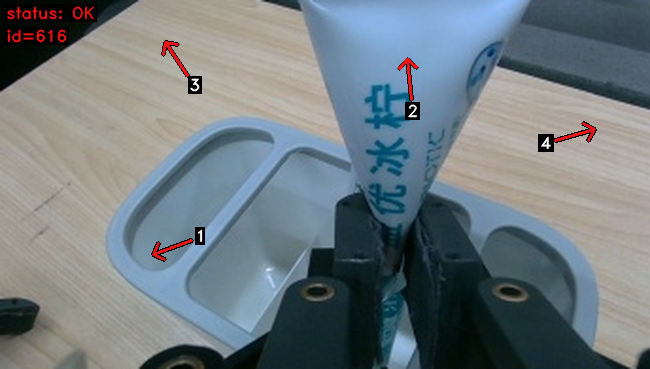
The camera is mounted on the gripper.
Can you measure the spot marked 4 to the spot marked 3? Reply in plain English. Approximately 15.0 inches.
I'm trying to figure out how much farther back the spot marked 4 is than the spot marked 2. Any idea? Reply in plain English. The gap is 8.9 inches.
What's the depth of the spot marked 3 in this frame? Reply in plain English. Approximately 16.1 inches.
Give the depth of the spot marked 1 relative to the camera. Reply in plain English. Close to 6.1 inches.
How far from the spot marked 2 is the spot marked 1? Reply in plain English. I get 5.0 inches.
